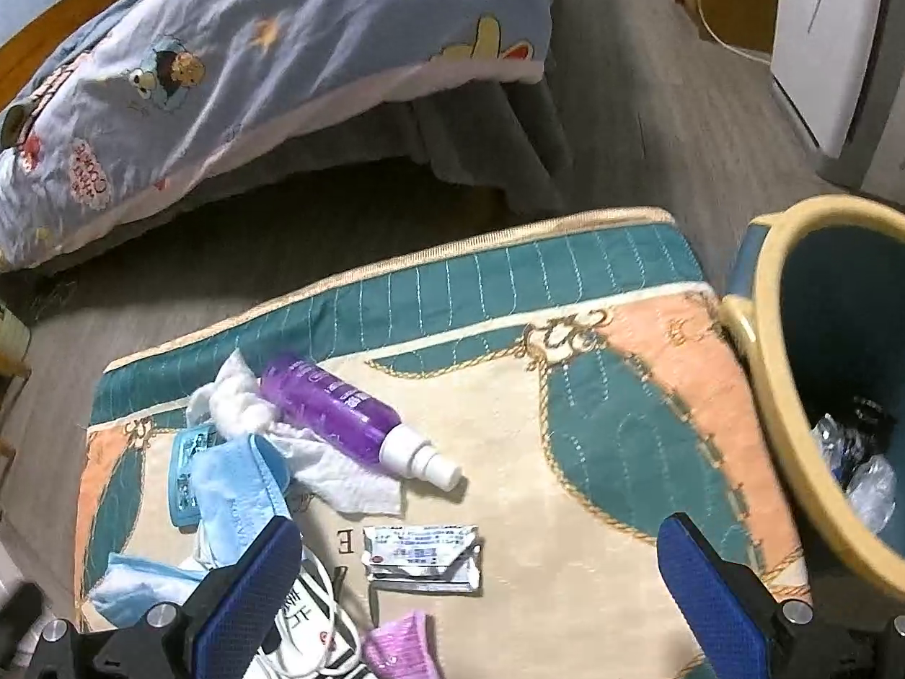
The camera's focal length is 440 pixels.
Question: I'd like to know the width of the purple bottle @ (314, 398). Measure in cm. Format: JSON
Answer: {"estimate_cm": 3.1}

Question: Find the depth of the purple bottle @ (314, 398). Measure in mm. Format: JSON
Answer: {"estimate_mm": 222}

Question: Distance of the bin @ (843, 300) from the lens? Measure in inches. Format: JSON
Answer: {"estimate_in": 9.9}

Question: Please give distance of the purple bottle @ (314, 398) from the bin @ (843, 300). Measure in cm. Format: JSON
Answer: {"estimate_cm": 37.8}

